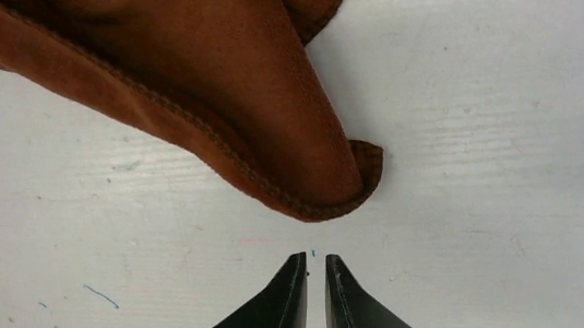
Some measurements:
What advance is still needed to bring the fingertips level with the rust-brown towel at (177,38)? It's 88 millimetres.
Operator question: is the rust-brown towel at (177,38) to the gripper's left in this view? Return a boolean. True
